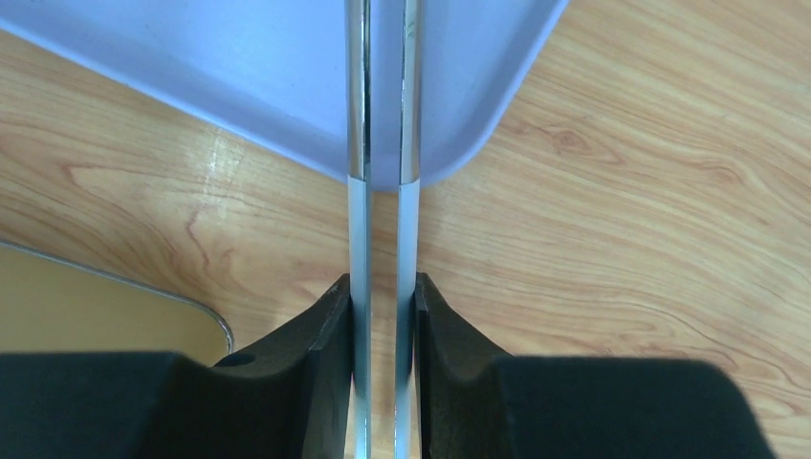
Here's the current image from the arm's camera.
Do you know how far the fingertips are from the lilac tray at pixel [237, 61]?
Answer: 8.6 cm
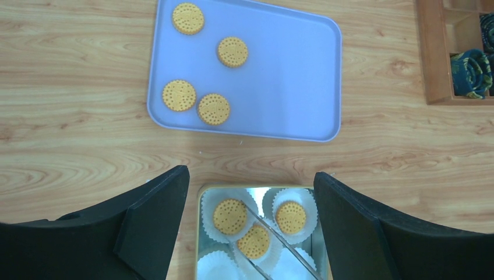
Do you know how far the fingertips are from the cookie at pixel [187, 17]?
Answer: 32.9 cm
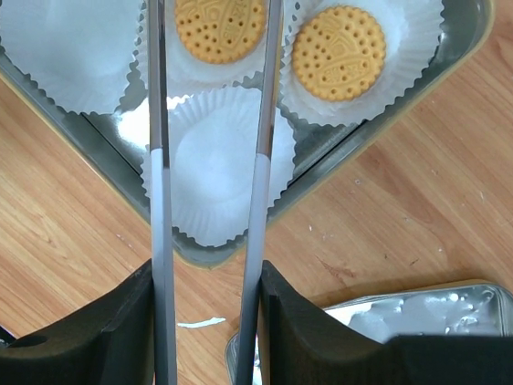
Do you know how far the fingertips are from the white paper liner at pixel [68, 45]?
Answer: 15.9 cm
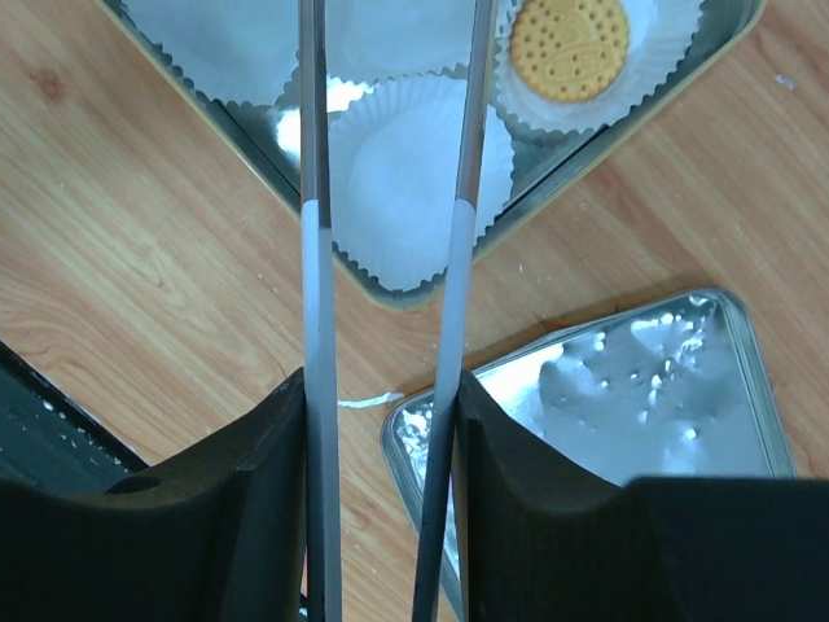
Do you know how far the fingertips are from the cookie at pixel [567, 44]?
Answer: 16.8 cm
